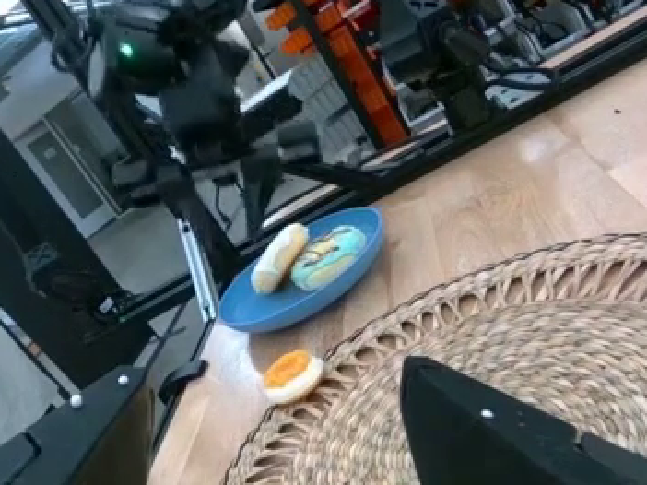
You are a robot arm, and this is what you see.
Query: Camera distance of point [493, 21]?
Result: approximately 85.9 inches
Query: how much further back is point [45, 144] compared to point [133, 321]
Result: approximately 134.2 inches
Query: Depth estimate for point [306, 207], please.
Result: approximately 31.9 inches
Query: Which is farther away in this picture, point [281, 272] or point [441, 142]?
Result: point [441, 142]
